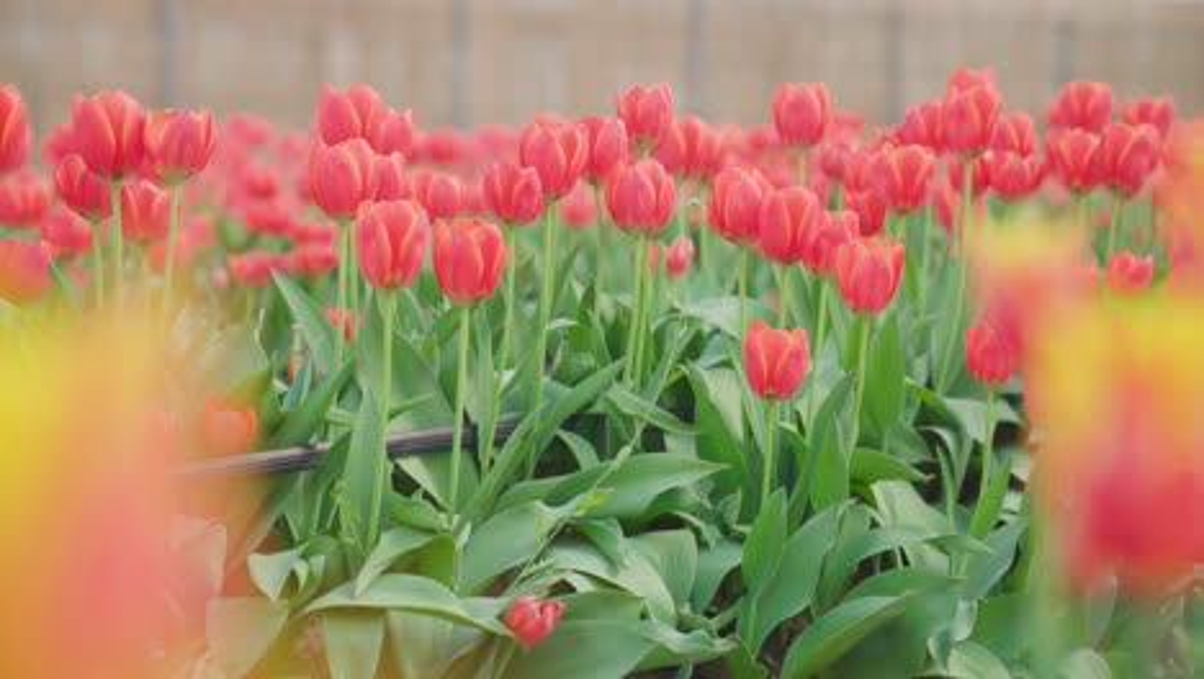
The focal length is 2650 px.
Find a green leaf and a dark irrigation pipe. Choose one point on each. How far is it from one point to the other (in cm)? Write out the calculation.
Green leaf: at (415, 600), depth ≈ 181.6 cm
Dark irrigation pipe: at (322, 448), depth ≈ 197.1 cm
Difference across the image ≈ 12.6 cm
Depth difference = 197.1 - 181.6 = 15.5 cm
Straight-line distance = √(difference across the image² + depth difference²) = √(12.6² + 15.5²) = 20.0 cm
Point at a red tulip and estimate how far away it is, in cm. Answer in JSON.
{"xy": [392, 243], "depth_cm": 186.5}
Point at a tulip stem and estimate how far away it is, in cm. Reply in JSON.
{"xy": [384, 415], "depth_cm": 187.9}
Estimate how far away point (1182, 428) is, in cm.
103.5
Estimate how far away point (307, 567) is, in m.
1.869
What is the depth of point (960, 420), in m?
2.399
